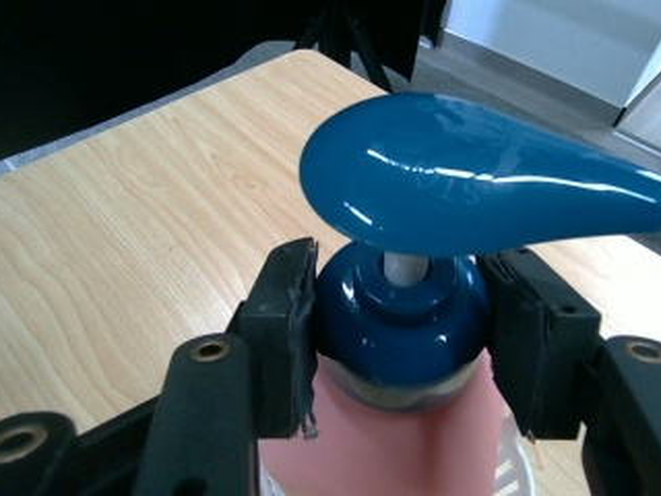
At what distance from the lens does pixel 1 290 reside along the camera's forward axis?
0.349 meters

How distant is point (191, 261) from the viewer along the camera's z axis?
362 mm

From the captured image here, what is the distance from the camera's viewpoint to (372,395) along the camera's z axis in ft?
0.275

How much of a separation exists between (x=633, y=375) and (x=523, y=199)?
0.028 meters

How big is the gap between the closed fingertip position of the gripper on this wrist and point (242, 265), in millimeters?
260

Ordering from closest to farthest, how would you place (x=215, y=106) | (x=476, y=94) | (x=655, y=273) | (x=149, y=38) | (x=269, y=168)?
(x=655, y=273) → (x=269, y=168) → (x=215, y=106) → (x=149, y=38) → (x=476, y=94)

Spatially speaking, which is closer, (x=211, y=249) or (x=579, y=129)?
(x=211, y=249)

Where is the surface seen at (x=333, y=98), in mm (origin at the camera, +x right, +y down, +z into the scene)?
(4, -167, 500)

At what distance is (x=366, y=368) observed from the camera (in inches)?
3.14

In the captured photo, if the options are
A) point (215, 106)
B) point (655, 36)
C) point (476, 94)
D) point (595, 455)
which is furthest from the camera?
point (476, 94)

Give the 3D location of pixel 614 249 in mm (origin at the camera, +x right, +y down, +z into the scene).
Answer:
(238, 1, 361)

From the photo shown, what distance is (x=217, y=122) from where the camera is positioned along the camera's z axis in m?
0.473

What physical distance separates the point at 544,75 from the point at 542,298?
172.2cm

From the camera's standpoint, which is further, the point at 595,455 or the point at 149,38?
the point at 149,38

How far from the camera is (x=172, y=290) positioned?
0.345 meters

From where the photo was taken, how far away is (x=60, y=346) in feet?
1.045

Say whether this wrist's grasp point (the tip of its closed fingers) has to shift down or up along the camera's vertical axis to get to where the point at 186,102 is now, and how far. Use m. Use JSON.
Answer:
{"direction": "up", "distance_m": 0.165}

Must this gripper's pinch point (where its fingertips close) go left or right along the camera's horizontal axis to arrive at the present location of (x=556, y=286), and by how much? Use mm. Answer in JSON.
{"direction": "right", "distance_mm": 24}

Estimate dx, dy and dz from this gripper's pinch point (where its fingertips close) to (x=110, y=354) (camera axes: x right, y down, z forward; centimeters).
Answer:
(-16.5, 6.6, 20.2)

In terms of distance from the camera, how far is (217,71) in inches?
45.15

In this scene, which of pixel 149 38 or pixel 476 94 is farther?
pixel 476 94

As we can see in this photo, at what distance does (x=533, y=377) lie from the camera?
0.073 metres

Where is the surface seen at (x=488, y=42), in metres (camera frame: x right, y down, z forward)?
(0.581, -0.756, 1.608)

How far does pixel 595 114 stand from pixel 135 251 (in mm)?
1593

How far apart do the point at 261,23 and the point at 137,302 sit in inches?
40.82

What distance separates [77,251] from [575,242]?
40.8cm

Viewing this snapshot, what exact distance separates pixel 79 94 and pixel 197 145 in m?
0.636
